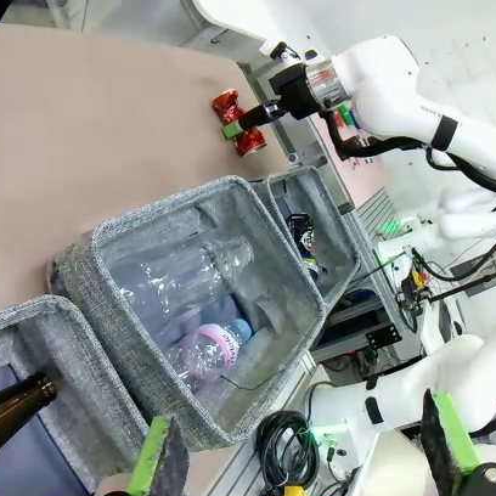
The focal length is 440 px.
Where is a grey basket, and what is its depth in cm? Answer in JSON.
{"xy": [281, 303], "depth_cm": 60.2}
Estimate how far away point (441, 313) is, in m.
2.376
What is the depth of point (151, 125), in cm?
57.6
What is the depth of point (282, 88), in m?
0.688
